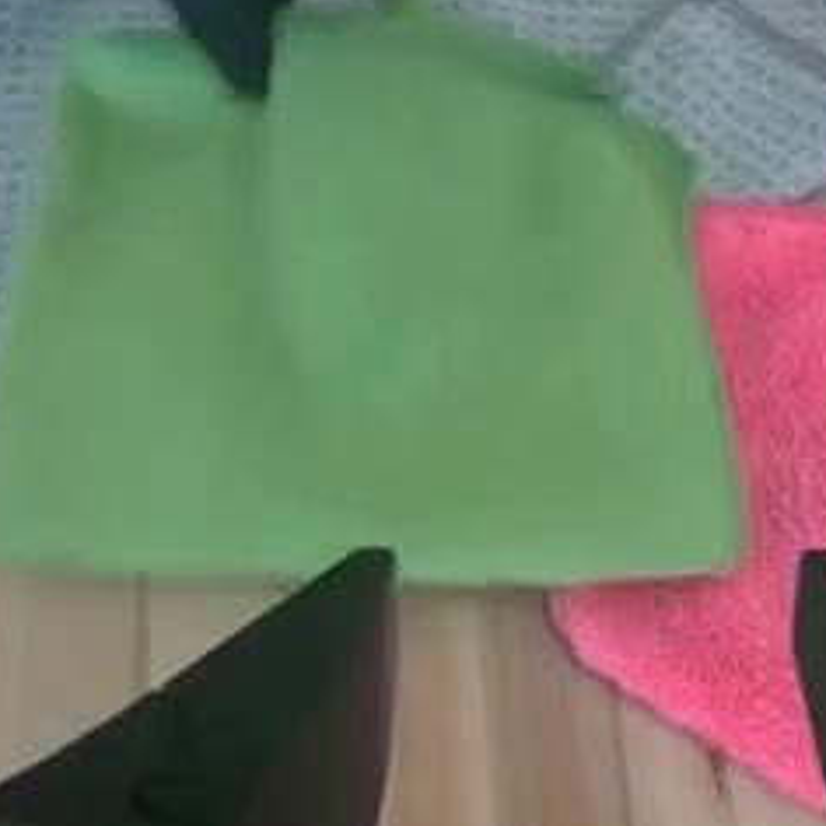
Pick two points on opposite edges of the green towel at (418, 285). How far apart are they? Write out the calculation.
Actual span ≈ 18.4 cm
Opposite edges: (19, 277), (698, 291)
Apparent span = √((698 - 19)² + (291 - 277)²) = 679 px
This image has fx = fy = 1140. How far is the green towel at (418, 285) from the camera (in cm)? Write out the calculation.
Distance from the camera = focal length · actual span / apparent span = 1140 · 18.4 / 679 = 30.9 cm
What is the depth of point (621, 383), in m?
0.297
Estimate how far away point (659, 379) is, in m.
0.297
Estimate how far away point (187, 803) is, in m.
0.060
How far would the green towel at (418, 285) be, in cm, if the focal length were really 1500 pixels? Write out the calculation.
Distance from the camera = focal length · actual span / apparent span = 1500 · 18.4 / 679 = 40.6 cm
